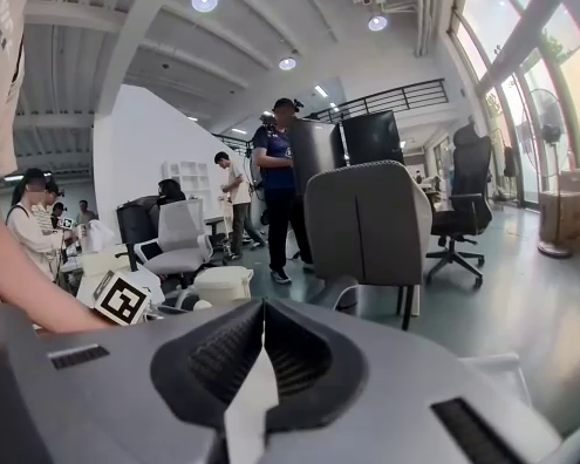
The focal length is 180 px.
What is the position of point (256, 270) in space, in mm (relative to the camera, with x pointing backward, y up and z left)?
(-2015, -446, 385)

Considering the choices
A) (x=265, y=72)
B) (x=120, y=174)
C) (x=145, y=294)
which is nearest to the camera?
(x=145, y=294)

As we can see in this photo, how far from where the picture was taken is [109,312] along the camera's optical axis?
0.529 feet

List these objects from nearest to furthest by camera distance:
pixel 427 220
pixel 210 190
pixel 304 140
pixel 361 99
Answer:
pixel 427 220
pixel 304 140
pixel 210 190
pixel 361 99

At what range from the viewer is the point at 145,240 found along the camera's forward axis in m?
1.699

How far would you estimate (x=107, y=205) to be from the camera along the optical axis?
152.8 cm

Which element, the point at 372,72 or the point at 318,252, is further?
the point at 372,72

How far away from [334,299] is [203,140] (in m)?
4.587

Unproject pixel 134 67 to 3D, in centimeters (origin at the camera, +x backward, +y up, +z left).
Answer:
(-263.3, 480.6, 445.4)

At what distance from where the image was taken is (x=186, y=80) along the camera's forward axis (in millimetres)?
4192

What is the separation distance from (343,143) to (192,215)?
1.371 metres

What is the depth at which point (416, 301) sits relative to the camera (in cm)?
91.2

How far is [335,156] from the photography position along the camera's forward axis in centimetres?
106.7

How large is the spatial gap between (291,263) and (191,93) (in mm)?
7362

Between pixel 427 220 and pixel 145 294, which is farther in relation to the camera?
pixel 427 220

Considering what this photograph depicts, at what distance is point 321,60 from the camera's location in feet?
14.520

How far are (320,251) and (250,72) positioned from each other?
7711 mm

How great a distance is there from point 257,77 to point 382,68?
15.581 feet

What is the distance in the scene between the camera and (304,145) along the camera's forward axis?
0.934m

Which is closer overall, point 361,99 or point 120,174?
point 120,174

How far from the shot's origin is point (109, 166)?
1.491m

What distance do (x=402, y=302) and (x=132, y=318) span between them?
1205 mm

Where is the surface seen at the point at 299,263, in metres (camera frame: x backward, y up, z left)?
(-2.064, -0.360, -0.111)
